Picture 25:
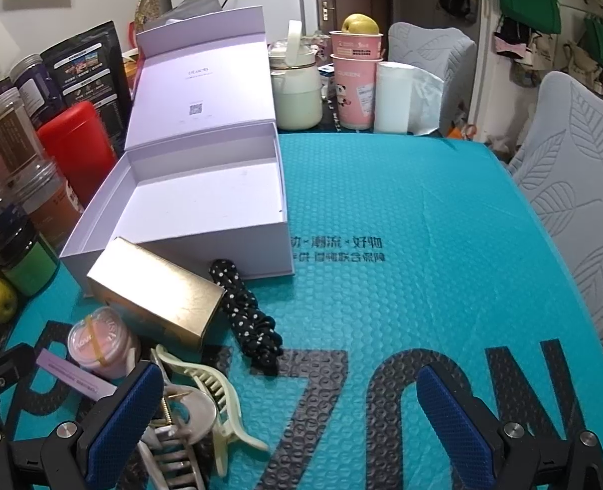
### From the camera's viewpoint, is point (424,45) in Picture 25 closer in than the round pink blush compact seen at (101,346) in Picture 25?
No.

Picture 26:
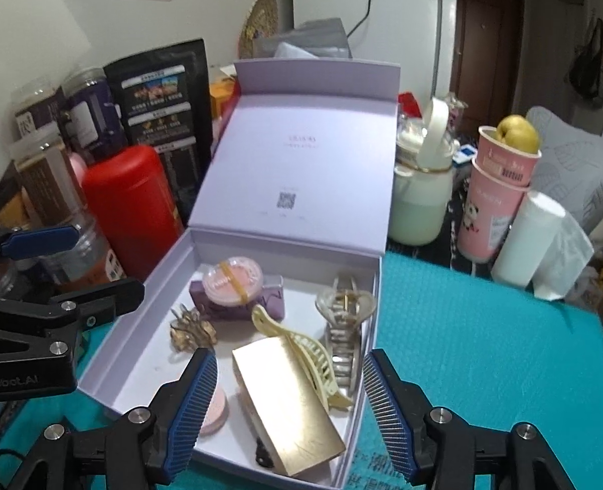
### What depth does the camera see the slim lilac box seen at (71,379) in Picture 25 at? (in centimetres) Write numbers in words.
Fifteen centimetres.

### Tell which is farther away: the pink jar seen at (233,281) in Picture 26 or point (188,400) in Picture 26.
The pink jar seen at (233,281) in Picture 26.

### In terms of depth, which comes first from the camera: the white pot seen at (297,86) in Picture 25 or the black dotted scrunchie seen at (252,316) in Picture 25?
The black dotted scrunchie.

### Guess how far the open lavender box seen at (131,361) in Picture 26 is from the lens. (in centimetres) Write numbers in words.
Twenty-six centimetres.

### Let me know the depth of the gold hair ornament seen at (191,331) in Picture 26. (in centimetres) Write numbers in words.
Twenty-eight centimetres.

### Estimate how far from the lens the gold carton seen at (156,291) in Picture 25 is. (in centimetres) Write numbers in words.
Twenty centimetres.

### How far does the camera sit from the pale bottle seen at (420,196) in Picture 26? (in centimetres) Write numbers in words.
Thirty-six centimetres.

